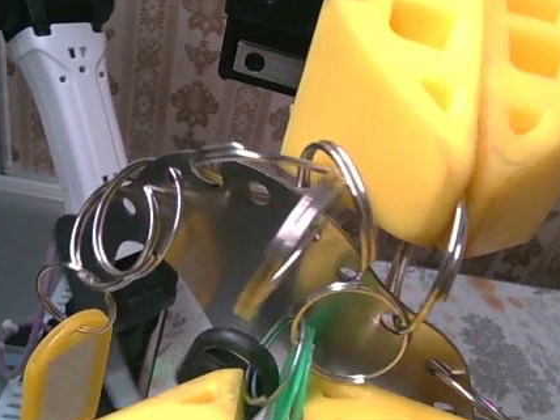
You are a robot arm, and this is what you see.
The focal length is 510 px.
The camera is separated from the spot at (162, 350) by 549 millimeters.
Between the spot at (397, 9) and the spot at (24, 238), the one more in the foreground is the spot at (397, 9).
The spot at (126, 368) appears at a camera distance of 480 millimeters.
The direct distance between the spot at (162, 350) and the spot at (24, 238) works out to 247 millimeters.
The estimated distance from the spot at (546, 190) to the spot at (397, 9) is 36 millimeters.
From the viewpoint of this photo, the spot at (546, 190) is 77 millimeters away.
Along the camera's viewing axis, the spot at (350, 155) is 80 millimeters out.
